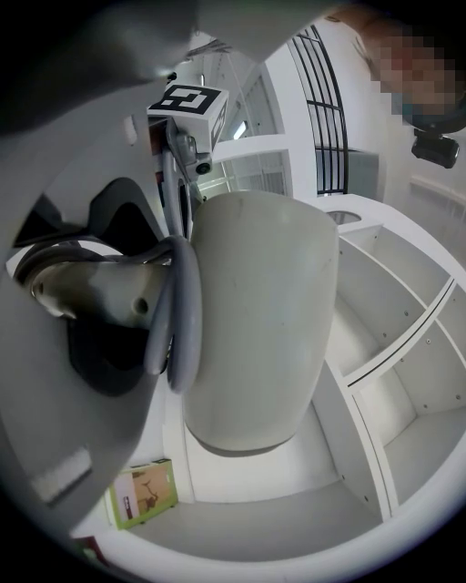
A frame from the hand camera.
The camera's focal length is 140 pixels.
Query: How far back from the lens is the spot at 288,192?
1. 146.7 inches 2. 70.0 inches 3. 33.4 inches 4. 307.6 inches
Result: 2. 70.0 inches
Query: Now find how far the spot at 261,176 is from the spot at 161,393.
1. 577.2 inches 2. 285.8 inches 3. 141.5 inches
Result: 3. 141.5 inches
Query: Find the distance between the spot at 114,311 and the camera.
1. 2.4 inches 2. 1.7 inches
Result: 1. 2.4 inches
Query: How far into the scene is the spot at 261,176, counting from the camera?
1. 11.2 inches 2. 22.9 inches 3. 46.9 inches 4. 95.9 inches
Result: 4. 95.9 inches
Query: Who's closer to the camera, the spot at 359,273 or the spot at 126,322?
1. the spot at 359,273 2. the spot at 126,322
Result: 2. the spot at 126,322
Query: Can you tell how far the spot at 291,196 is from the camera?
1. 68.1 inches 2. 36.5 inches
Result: 1. 68.1 inches
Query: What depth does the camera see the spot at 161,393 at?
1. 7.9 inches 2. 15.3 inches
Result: 2. 15.3 inches
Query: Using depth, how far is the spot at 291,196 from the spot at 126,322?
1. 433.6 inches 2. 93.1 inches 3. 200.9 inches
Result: 2. 93.1 inches
